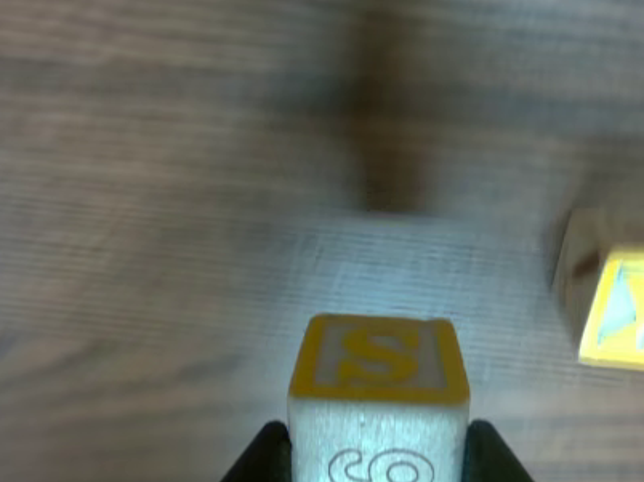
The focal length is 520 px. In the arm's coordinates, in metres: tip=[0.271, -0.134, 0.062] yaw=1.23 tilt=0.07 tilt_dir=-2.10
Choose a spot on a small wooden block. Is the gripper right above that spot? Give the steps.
Small wooden block: pixel (380, 409)
Going straight down, the gripper lands at: (364, 451)
Error right in the picture ≈ 0.003 m
Error up in the picture ≈ 0.015 m
Picture right, in the arm's axes = (cos(yaw), sin(yaw)) = (cos(1.23), sin(1.23)) = (0.334, 0.942)
Picture up, in the arm's axes = (-sin(yaw), cos(yaw)) = (-0.942, 0.334)
Move = error right * picture right + error up * picture up = 0.003 * (0.334, 0.942) + 0.015 * (-0.942, 0.334) = (-0.013, 0.008) m
Target = tip + move = (0.271, -0.134) + (-0.013, 0.008) = (0.258, -0.126) m
Distance to move = sqrt((-0.013)^2 + 0.008^2) = 0.015 m
Lined up (within 0.02 m)? 0.015 < 0.02, so yes
